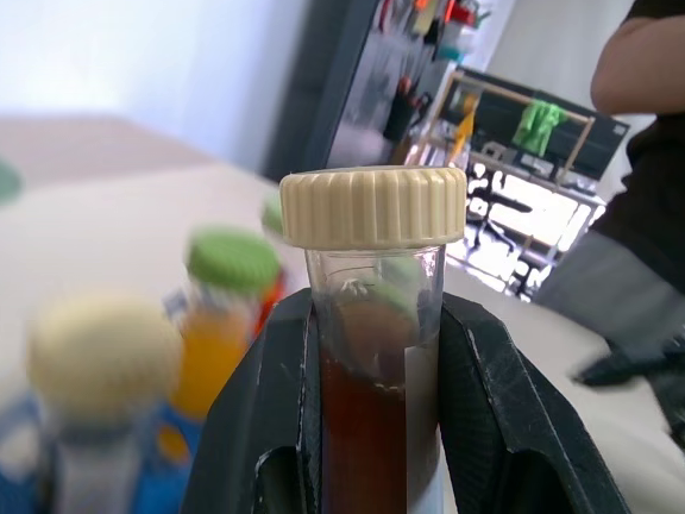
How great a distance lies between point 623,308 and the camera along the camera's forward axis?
0.617 meters

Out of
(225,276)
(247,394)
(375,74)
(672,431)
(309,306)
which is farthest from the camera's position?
(375,74)

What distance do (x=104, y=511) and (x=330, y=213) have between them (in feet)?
0.366

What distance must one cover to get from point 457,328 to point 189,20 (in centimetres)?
88.6

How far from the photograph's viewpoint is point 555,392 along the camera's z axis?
2.57 inches

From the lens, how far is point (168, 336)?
122mm

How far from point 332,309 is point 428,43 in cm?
142.7

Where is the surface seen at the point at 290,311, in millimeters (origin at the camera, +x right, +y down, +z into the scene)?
(-9, 10, 83)

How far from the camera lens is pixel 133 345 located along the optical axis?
0.113 metres

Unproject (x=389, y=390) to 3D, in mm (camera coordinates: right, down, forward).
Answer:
(8, 23, 81)

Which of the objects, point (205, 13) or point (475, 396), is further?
point (205, 13)

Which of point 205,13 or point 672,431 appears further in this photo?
point 205,13

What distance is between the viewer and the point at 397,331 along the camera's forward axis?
0.080 m

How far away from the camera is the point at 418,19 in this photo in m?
1.199

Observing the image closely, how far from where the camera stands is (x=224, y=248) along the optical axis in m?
0.176

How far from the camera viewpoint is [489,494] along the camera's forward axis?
6.1cm

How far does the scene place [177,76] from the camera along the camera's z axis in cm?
83.9

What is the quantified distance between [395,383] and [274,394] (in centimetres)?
2.6

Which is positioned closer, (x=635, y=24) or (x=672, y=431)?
(x=672, y=431)

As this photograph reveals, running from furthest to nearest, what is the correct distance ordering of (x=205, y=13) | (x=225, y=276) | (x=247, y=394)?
1. (x=205, y=13)
2. (x=225, y=276)
3. (x=247, y=394)

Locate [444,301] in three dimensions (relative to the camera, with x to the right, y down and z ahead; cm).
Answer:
(1.9, 0.8, 8.8)

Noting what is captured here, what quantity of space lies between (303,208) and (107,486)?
100 millimetres

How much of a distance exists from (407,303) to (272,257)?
0.116m
